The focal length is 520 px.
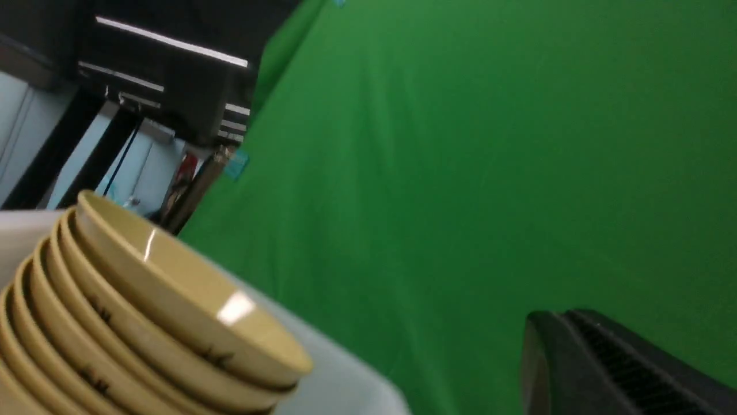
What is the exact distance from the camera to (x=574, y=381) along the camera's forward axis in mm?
89

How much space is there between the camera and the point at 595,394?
85 millimetres

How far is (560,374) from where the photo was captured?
3.63 inches

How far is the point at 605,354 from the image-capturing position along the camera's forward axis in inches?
3.78

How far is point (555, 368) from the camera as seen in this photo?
0.094 m

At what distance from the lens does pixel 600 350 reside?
0.318ft

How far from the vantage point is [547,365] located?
3.82 inches

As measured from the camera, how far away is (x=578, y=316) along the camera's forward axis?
4.26 inches
